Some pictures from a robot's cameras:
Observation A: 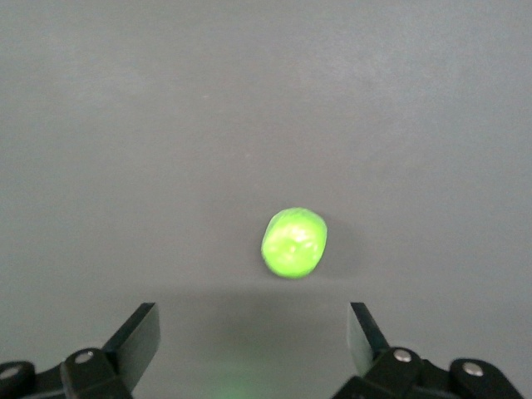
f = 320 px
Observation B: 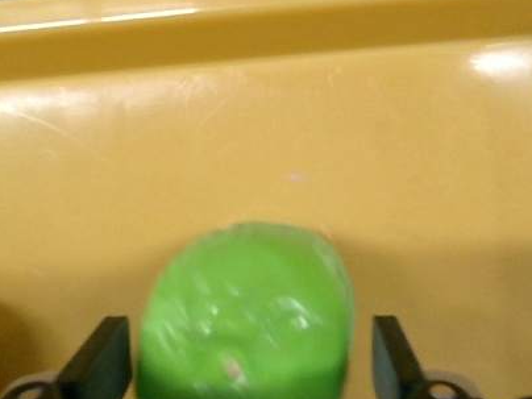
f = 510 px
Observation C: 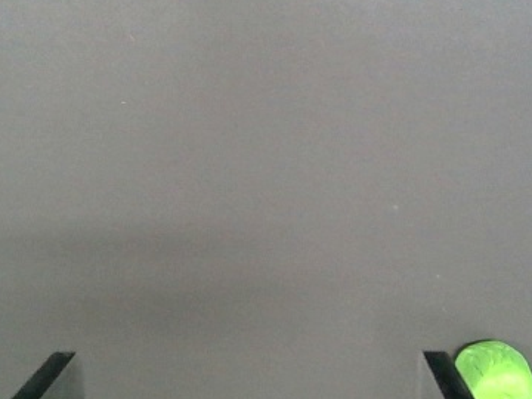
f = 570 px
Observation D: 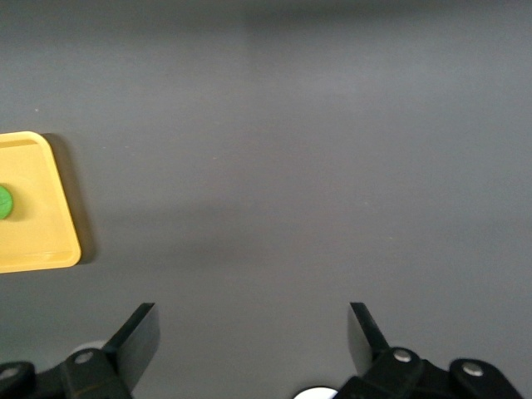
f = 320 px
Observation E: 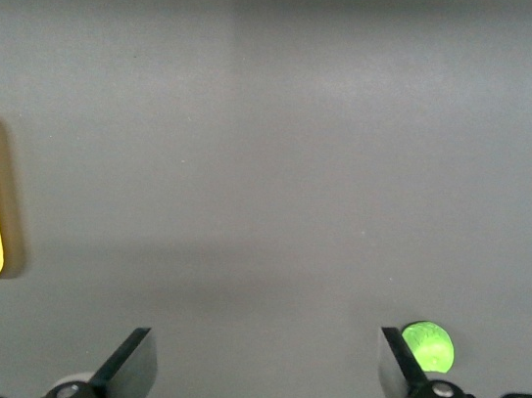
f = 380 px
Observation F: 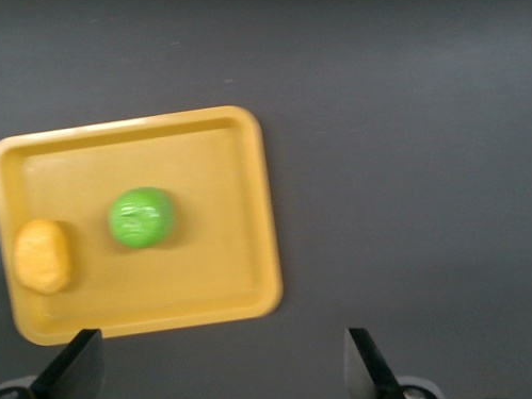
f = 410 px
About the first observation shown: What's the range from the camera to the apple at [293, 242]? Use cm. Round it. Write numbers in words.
thirty-two centimetres

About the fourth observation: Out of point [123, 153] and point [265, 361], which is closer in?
point [123, 153]

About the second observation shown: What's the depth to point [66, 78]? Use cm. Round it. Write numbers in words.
twenty-one centimetres

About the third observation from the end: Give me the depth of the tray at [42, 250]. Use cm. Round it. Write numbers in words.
sixty-six centimetres

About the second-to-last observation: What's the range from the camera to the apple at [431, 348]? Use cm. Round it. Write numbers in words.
fifty-three centimetres

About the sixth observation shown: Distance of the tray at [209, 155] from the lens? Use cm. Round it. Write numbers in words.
fifty-three centimetres

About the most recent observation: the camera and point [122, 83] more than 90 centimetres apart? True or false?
false

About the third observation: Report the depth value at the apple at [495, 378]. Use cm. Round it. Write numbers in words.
fifty-five centimetres

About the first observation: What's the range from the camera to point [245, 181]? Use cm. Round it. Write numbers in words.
thirty-nine centimetres

